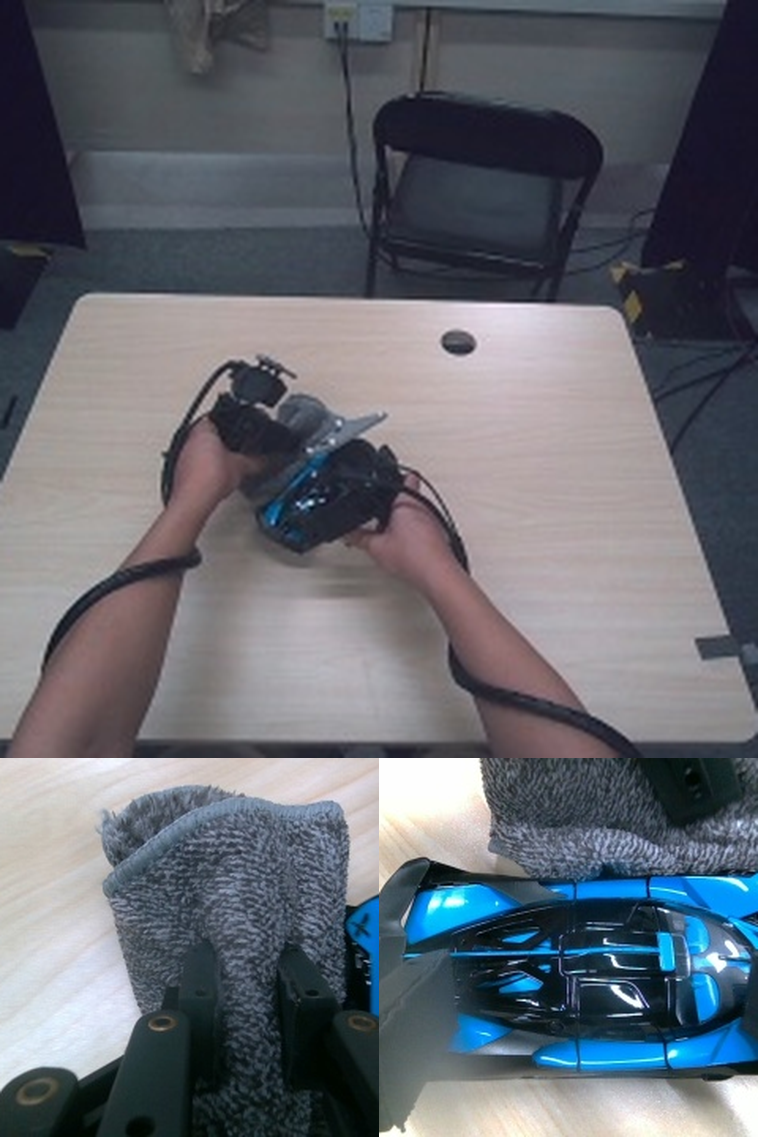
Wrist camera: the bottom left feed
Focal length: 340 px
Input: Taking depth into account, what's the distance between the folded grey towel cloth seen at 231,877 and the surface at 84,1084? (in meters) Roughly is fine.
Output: 0.06 m.
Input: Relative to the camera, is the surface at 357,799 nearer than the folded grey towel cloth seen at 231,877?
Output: No.
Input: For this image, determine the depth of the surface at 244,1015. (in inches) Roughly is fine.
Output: 3 in.
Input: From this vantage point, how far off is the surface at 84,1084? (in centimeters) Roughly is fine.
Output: 6 cm.
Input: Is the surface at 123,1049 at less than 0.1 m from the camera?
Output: No.
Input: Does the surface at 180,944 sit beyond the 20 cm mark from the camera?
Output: No.
